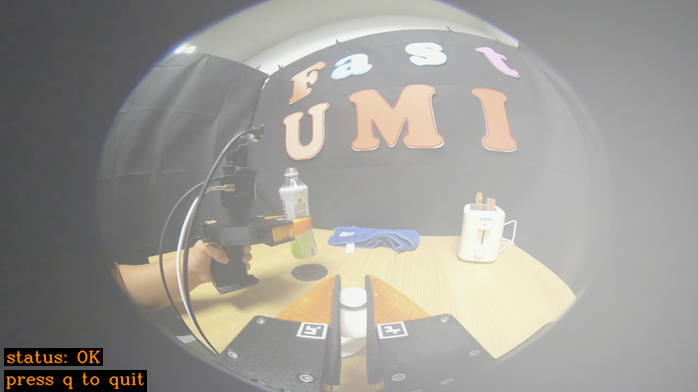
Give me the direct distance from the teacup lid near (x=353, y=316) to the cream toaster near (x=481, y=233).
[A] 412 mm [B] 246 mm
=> A
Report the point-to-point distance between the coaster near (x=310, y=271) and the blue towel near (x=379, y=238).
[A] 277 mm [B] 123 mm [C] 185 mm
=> A
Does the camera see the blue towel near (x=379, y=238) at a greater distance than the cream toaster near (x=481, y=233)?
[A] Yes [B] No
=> A
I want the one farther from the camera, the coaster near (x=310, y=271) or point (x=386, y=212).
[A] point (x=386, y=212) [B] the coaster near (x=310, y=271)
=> A
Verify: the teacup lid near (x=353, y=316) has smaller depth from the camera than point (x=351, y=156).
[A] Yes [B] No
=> A
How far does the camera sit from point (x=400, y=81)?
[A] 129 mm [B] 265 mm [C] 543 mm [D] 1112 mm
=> C
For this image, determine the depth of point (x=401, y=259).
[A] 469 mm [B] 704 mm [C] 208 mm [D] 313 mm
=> A
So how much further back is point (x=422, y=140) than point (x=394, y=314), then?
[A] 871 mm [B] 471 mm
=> B
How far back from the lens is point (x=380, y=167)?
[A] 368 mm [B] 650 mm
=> B
